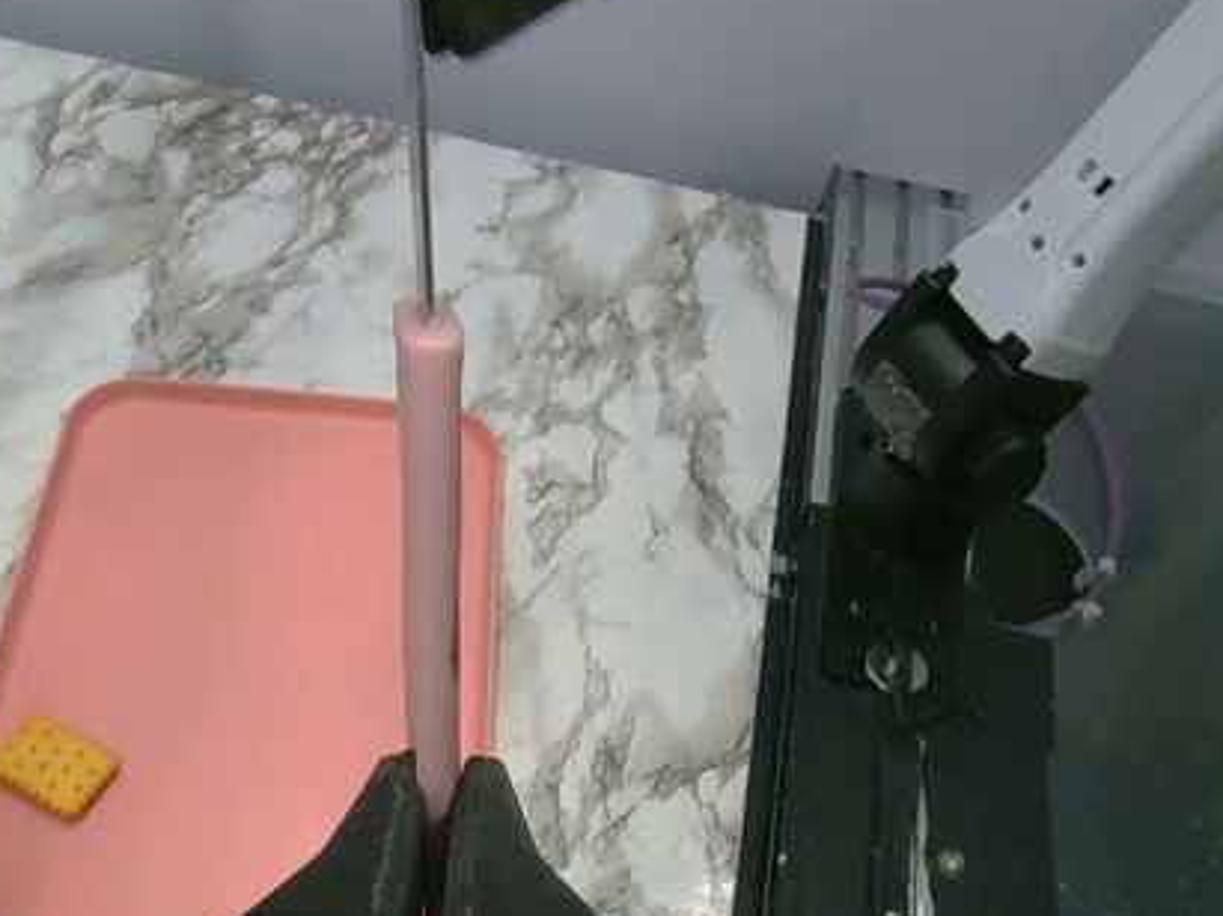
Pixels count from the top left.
If a crop mistakenly cut the rectangular biscuit out of the photo, which half was removed, left or right?
Left
Which way should a virtual pan shift the view, right or left, so that the rectangular biscuit drifts toward the edge?
Right
